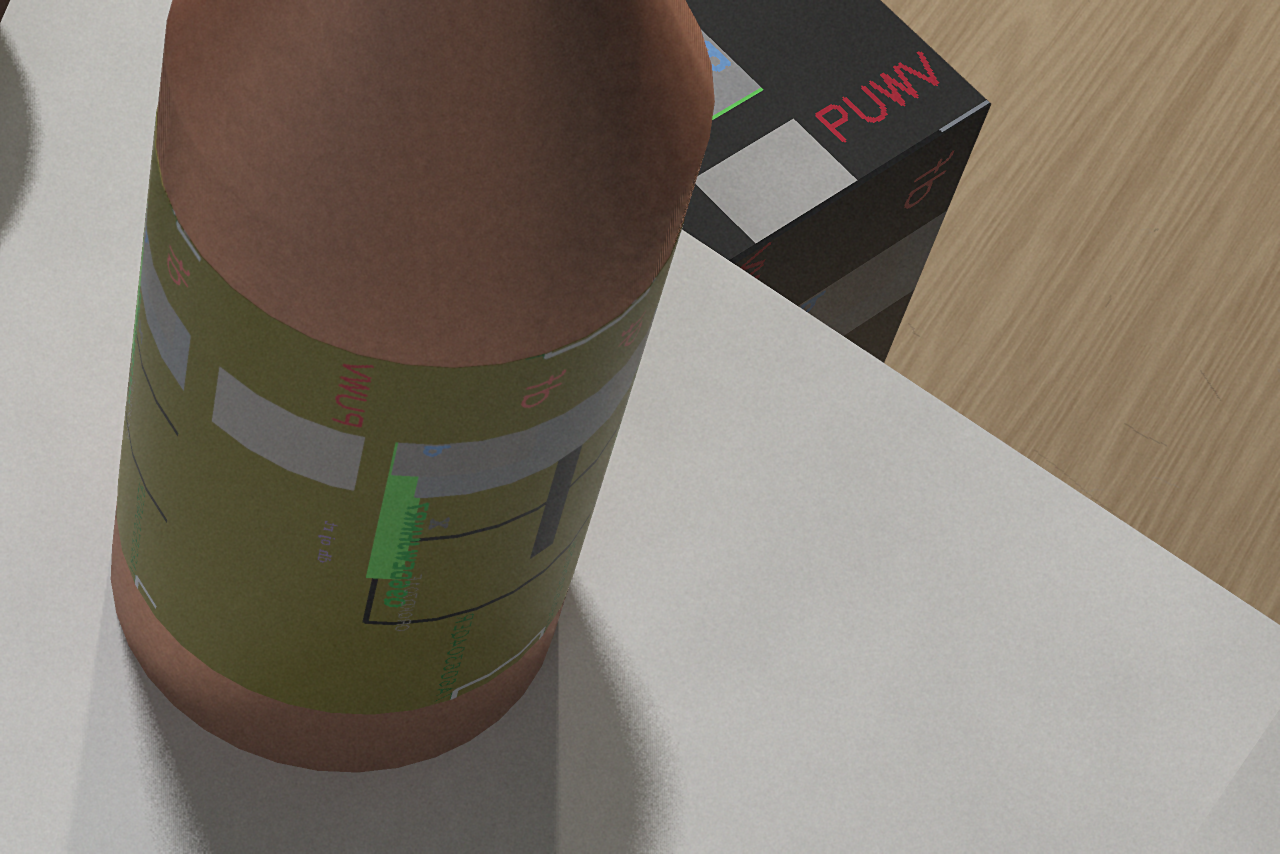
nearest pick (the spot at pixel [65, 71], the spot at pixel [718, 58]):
The spot at pixel [65, 71].
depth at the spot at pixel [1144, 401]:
84.4 centimeters.
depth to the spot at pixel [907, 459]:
47.2 centimeters.
